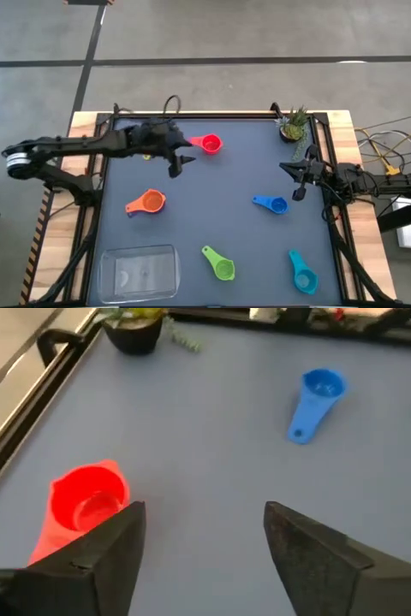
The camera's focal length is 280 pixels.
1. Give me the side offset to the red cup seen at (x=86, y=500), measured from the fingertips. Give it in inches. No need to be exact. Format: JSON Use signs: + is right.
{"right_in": -5}
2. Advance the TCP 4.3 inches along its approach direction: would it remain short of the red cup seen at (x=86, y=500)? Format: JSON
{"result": true}
